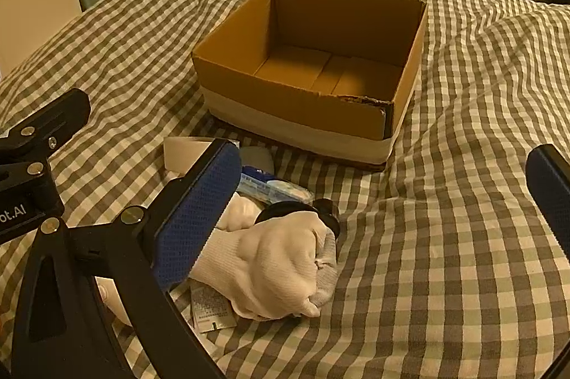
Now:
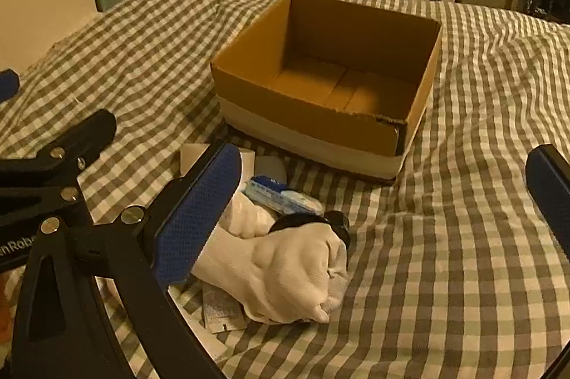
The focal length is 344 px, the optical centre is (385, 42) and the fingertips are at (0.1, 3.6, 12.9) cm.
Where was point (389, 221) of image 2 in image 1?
[380, 207]
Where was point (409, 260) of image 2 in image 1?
[402, 247]
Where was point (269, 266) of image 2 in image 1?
[254, 259]
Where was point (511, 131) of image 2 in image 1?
[503, 110]
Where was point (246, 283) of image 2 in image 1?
[232, 277]
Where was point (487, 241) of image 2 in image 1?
[484, 223]
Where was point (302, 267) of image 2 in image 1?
[287, 259]
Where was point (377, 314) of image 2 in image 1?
[370, 306]
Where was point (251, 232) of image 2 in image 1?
[238, 224]
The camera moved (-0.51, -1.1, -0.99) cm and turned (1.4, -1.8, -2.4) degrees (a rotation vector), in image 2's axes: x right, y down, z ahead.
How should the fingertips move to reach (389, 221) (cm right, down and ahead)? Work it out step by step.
In image 1: (380, 207)
Lens distortion: too large to triangulate
Depth by eye ≈ 25.7 cm
Right of the camera ≈ 0.4 cm
Down from the camera ≈ 14.8 cm
Offset = (right, down, depth) - fingertips = (0.4, 14.8, 25.7) - (0.1, 3.6, 12.9) = (0.3, 11.2, 12.8) cm
Is that point where the fingertips would close? no
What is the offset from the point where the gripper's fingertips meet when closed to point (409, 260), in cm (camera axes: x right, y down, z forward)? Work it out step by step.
In image 1: (402, 247)
Lens distortion: too large to triangulate
Depth by eye ≈ 19.3 cm
Right of the camera ≈ 1.6 cm
Down from the camera ≈ 14.4 cm
Offset = (right, down, depth) - fingertips = (1.6, 14.4, 19.3) - (0.1, 3.6, 12.9) = (1.5, 10.8, 6.4) cm
Is that point where the fingertips would close? no
